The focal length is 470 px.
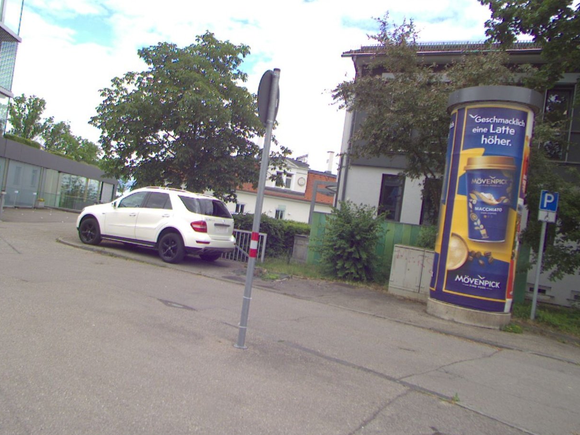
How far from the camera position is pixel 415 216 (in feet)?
56.2

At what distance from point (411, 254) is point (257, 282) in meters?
3.81

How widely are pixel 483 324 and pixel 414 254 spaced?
3.17m

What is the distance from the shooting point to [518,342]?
25.1 ft

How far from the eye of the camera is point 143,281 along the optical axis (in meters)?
8.37

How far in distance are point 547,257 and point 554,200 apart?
2.14 metres

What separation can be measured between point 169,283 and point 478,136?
20.4 feet

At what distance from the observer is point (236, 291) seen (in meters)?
8.90

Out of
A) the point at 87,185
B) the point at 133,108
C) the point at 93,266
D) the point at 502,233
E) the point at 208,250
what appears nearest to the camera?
the point at 502,233

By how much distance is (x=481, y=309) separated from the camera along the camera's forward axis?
8672mm

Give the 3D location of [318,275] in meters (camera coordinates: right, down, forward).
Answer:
(0.74, 1.48, 12.78)

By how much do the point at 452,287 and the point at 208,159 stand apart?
32.1 feet

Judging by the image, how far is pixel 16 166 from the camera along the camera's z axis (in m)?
28.0

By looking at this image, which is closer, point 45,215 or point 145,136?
point 145,136

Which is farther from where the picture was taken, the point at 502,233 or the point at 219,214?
the point at 219,214

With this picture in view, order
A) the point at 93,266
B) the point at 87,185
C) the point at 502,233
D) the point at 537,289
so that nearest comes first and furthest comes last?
1. the point at 502,233
2. the point at 93,266
3. the point at 537,289
4. the point at 87,185

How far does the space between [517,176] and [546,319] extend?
3904mm

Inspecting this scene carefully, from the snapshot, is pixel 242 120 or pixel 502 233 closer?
pixel 502 233

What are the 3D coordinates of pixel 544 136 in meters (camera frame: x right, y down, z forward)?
(5.28, -1.63, 10.36)

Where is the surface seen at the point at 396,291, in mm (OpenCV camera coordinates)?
(2565, 1747, 11765)

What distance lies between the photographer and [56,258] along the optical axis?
953cm

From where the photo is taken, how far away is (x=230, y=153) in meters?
18.5

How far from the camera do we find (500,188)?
343 inches
